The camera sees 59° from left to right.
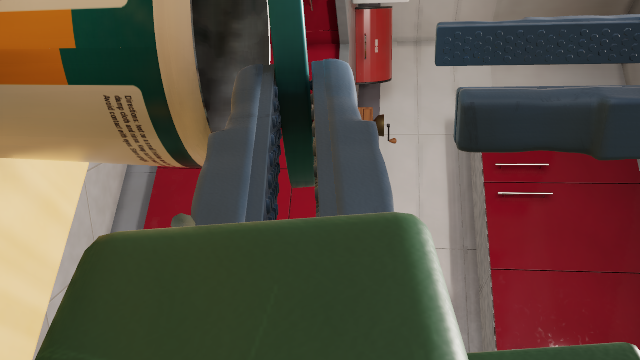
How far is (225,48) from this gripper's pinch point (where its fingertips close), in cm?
10.3

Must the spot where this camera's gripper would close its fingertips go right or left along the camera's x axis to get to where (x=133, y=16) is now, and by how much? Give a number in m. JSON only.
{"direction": "left", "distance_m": 0.045}

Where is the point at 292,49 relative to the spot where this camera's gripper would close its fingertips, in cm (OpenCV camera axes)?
(0.0, -0.7, -1.7)

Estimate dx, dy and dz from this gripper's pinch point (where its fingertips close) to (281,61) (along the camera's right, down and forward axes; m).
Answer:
(-0.003, -0.004, -0.016)

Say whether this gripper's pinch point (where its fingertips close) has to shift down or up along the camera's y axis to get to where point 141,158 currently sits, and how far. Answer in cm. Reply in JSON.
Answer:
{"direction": "down", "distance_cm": 1.9}

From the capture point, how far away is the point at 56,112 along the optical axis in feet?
0.581

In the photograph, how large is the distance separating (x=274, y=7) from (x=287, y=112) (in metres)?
0.028

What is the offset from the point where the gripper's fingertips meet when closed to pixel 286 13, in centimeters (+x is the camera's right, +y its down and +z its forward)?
(-0.2, -1.6, -2.0)

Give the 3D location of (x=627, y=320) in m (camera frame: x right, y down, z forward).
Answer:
(1.175, 0.537, 2.178)

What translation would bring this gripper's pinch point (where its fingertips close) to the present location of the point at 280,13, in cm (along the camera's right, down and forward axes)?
(-0.3, -1.6, -2.0)

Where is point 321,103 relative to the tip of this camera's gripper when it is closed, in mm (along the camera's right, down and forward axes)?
(7, 8, -27)

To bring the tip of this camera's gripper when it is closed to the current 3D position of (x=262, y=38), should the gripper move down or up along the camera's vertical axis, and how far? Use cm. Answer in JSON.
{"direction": "up", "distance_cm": 3.7}

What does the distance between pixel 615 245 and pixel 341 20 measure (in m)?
1.446

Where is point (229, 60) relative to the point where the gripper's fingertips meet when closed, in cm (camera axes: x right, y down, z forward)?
(-3.4, -2.7, 9.1)

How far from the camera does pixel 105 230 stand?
86.76 inches

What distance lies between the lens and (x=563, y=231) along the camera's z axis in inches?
93.26

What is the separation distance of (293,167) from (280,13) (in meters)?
0.048

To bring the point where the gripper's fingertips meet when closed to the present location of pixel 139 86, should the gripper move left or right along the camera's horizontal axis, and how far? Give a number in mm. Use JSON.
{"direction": "left", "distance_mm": 46}

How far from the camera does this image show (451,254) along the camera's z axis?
270.8 cm

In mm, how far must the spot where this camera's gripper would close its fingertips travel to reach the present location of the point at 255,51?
99
